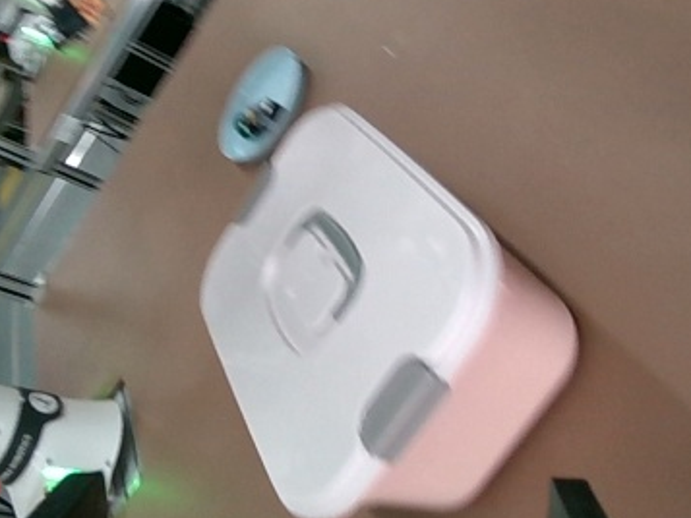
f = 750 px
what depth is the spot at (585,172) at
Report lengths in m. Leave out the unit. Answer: 0.617
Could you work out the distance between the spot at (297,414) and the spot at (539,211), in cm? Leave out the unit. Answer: 27.0
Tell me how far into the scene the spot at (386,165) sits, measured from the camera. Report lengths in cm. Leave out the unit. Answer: 57.5
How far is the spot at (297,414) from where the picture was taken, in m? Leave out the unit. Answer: 0.555
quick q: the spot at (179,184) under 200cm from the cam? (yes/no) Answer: yes
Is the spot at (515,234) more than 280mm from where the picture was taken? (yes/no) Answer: yes
